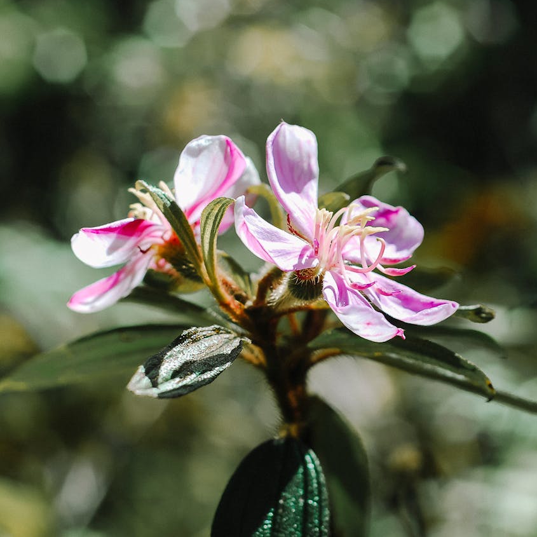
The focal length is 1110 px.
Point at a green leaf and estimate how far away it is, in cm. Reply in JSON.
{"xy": [409, 358], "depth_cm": 24.7}
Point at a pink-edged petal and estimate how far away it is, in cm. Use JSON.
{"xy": [294, 174], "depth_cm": 27.0}
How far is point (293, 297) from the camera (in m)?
0.255
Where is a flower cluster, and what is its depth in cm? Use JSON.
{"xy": [297, 248], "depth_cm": 26.2}
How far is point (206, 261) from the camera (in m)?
0.248
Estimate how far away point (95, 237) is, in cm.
25.5
